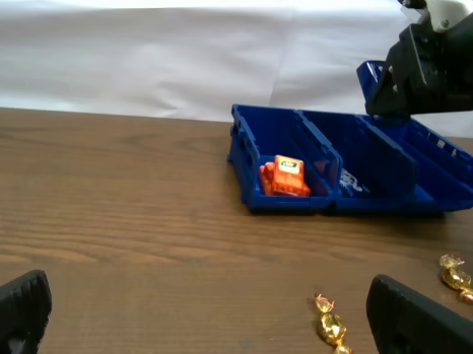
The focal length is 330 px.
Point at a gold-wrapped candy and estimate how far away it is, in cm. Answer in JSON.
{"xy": [332, 329], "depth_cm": 26.8}
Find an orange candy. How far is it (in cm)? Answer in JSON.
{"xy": [280, 172], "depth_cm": 39.8}
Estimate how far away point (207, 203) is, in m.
0.411
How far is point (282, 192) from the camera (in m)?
0.391
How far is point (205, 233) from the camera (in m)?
0.363
